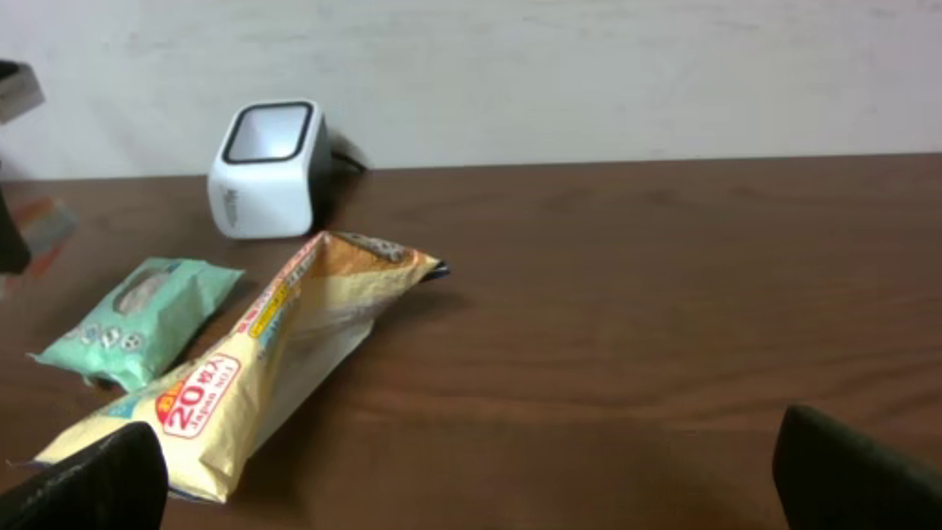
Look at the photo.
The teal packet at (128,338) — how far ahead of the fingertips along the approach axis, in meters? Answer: 0.232m forward.
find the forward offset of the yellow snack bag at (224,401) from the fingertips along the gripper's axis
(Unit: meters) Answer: About 0.128m.
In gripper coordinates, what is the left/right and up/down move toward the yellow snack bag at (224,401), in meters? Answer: It's 0.098m to the left and 0.088m down.
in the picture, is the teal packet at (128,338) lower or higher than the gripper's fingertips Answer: The teal packet at (128,338) is higher in the picture.
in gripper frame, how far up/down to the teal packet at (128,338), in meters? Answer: You'd move 0.124m down.
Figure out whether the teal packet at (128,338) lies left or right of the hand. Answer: Pretty sure it's left.
